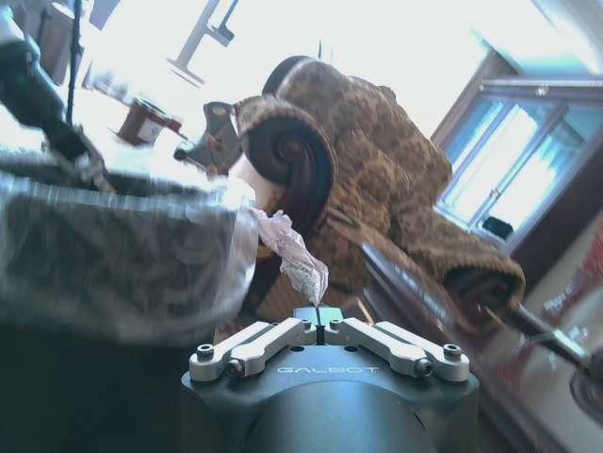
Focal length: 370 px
the point at (578,90) vs the point at (422,188) nearer: the point at (422,188)
camera depth of the point at (469,183): 3.22 m
camera range to the point at (503,242): 2.59 m
nearer of the point at (536,298) and the point at (520,273): the point at (520,273)
the point at (486,78) range from camera: 3.71 m
